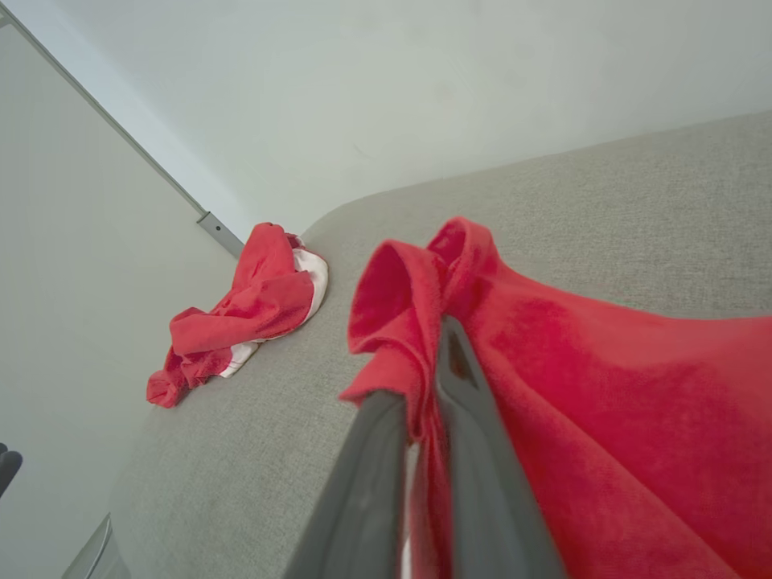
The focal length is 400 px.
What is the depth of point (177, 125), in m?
0.911
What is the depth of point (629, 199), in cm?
25.6
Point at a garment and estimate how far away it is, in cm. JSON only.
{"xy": [269, 302], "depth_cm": 35.2}
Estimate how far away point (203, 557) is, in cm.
26.0
